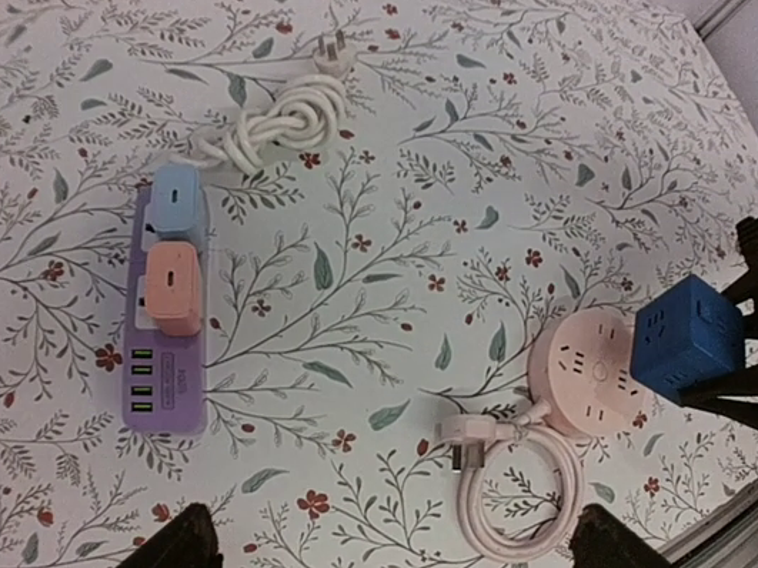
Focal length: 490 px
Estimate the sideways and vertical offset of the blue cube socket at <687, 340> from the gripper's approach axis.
right 177 millimetres and down 51 millimetres
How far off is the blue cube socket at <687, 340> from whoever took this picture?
258 millimetres
